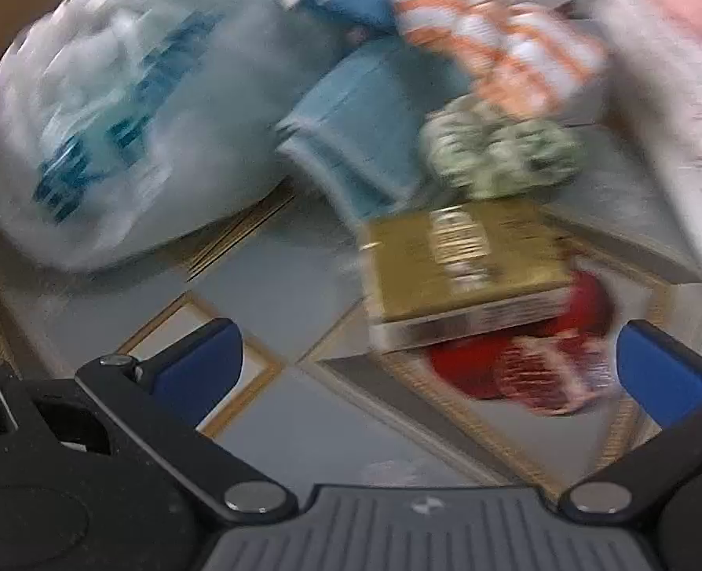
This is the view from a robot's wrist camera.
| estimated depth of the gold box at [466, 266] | 227 millimeters |
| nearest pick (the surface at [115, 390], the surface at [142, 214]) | the surface at [115, 390] |
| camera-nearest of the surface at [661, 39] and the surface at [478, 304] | the surface at [478, 304] |
